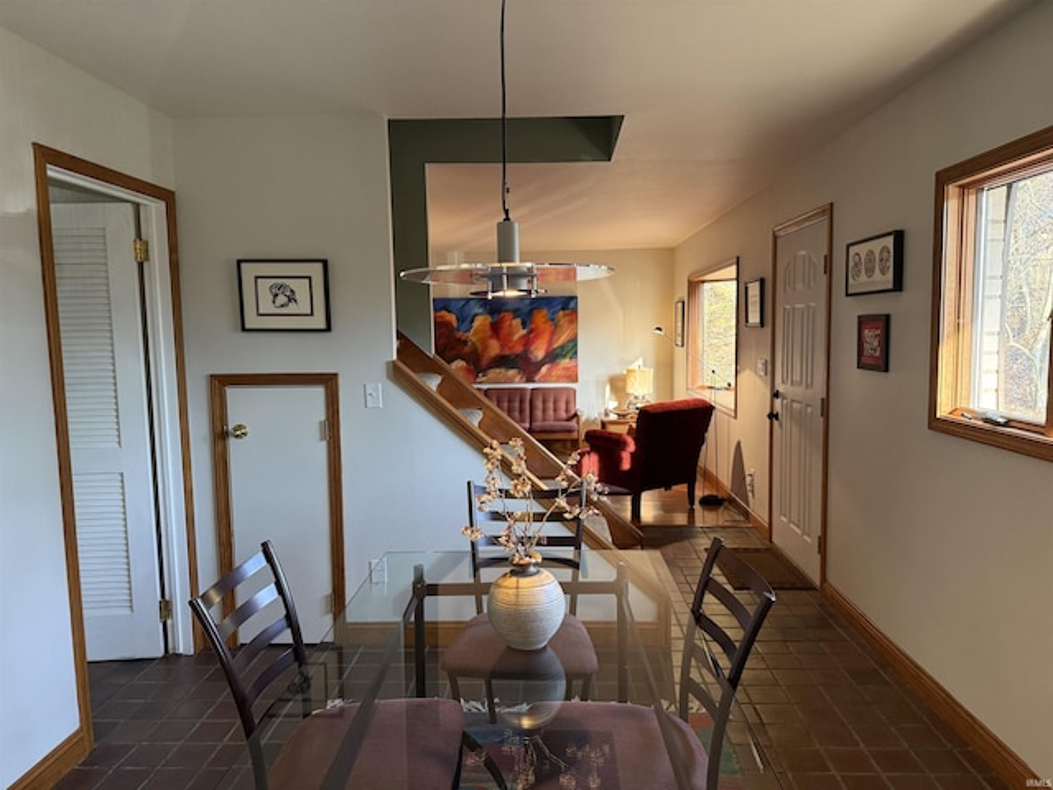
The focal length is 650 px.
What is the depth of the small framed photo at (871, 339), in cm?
286.3
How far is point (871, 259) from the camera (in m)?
2.828
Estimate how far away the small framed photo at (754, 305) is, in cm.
450.4
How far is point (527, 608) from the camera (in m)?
1.712
